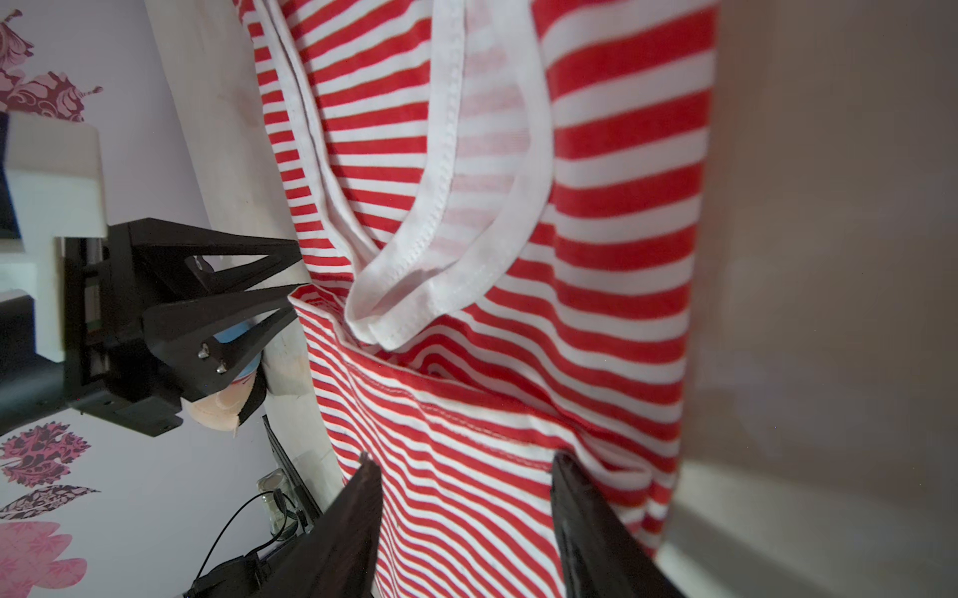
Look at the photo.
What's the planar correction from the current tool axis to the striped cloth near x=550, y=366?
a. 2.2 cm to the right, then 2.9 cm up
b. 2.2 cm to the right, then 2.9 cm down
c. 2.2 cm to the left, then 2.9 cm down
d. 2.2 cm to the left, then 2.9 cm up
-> a. 2.2 cm to the right, then 2.9 cm up
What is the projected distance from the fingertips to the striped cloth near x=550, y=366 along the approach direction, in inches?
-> 0.4 in
